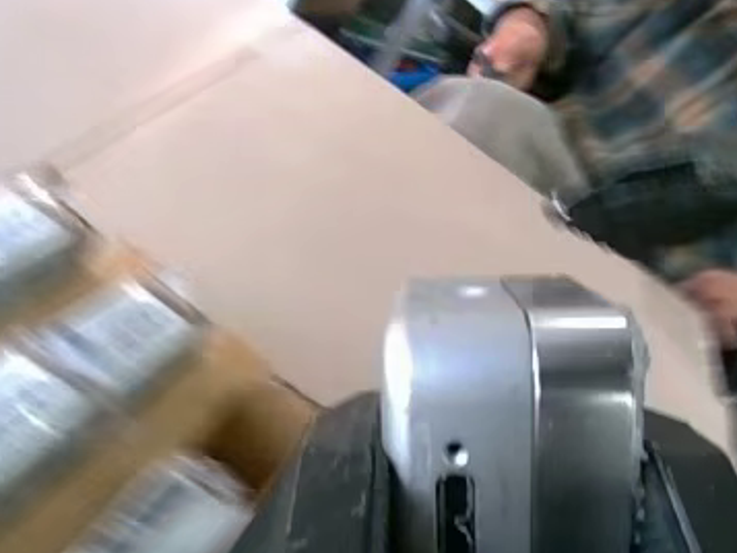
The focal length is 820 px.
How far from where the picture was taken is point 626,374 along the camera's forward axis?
73mm

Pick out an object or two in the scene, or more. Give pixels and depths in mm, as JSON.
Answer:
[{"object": "plaid shirt", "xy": [711, 56], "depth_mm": 988}]

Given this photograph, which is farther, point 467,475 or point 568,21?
point 568,21

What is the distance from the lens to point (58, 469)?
188mm

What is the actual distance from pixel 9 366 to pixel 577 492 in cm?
16.1

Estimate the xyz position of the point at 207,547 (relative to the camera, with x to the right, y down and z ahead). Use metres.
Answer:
(-0.038, 0.063, 0.185)

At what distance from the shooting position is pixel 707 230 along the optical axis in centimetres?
17.8

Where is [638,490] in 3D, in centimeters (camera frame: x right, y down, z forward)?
(2.5, 2.0, 7.2)

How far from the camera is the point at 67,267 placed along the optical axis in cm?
24.5

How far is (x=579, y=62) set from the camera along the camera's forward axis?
42.04 inches

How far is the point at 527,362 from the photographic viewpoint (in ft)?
0.241

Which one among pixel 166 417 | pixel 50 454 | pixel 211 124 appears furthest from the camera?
pixel 211 124

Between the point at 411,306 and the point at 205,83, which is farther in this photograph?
the point at 205,83

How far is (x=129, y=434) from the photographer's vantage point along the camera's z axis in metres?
0.213

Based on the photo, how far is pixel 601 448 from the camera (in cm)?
7.1

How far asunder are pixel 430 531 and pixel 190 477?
137 mm

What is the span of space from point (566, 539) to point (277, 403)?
183 millimetres
